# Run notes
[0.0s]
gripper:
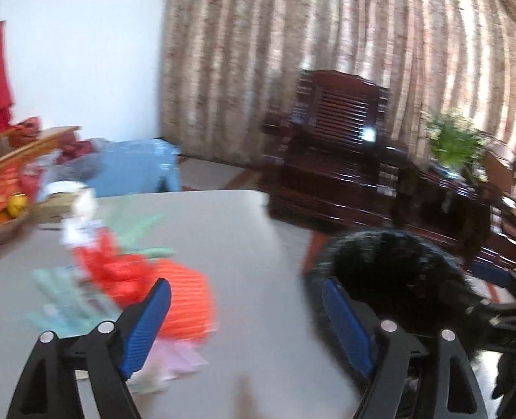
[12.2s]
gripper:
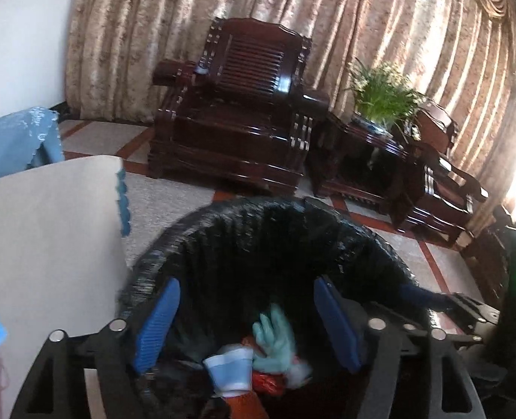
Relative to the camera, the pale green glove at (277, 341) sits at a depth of 0.34 m.
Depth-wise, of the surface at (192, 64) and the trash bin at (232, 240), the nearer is the trash bin at (232, 240).
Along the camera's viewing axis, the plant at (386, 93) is 1.06 m out.
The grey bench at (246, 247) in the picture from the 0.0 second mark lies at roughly 0.38 m from the camera.
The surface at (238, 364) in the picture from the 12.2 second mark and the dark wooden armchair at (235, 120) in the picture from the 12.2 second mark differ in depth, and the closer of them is the surface at (238, 364) in the picture from the 12.2 second mark.
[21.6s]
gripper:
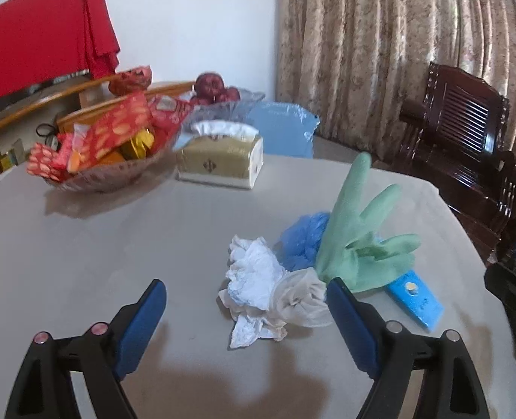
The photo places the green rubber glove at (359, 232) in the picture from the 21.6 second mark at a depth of 0.17 m.
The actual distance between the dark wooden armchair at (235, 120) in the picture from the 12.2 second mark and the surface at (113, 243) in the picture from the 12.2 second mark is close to 1.02 m.
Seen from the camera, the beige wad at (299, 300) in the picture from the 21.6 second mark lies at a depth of 0.15 m.
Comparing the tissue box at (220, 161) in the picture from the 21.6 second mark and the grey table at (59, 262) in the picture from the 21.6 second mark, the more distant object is the tissue box.
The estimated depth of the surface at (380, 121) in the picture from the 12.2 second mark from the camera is 1.24 m.
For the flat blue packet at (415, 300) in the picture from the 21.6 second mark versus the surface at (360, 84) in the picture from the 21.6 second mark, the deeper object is the surface at (360, 84) in the picture from the 21.6 second mark.
